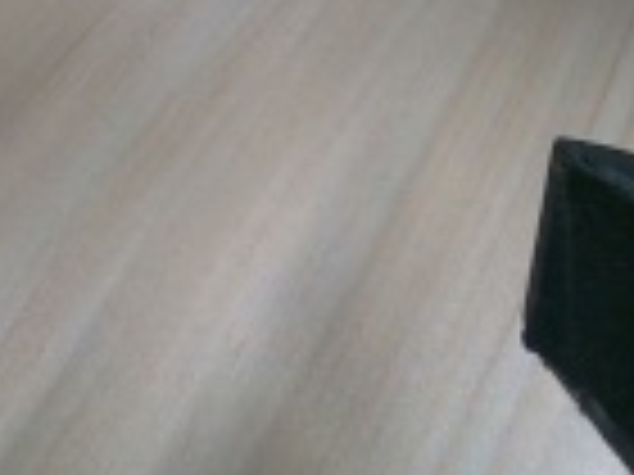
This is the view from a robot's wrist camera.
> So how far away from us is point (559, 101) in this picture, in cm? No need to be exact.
18 cm
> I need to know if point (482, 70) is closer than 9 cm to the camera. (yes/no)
No
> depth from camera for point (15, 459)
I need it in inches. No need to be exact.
5 in
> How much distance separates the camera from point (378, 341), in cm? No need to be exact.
15 cm
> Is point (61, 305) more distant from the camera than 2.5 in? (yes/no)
Yes
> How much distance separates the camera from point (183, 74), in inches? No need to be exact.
6 in
